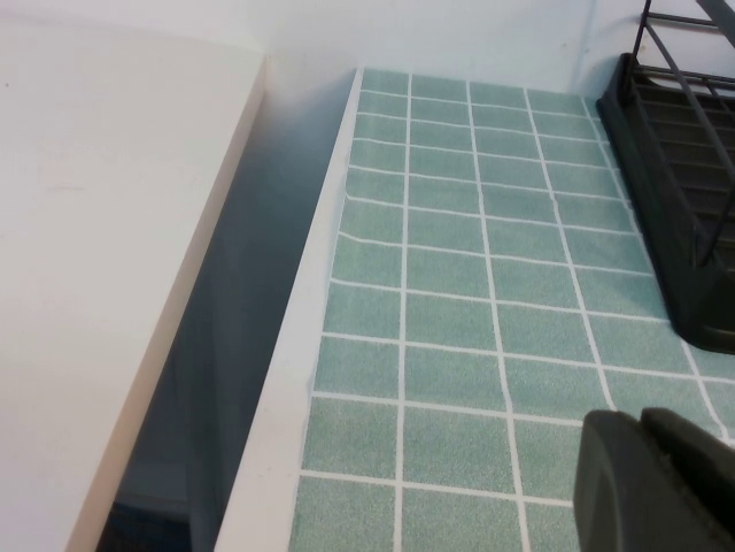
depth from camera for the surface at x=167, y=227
Close to 41.6 cm.
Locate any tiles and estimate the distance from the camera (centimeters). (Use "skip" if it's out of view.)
x=459, y=289, 41.1 cm
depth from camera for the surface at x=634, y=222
It's about 47.9 cm away.
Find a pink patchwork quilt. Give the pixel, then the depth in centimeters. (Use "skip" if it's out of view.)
skip
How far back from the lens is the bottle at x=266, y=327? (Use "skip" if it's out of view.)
skip
